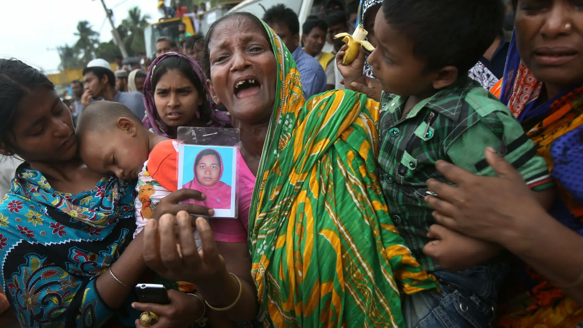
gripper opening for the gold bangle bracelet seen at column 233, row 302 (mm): 63
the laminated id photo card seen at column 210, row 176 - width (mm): 127
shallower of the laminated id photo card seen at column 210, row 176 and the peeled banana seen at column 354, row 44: laminated id photo card
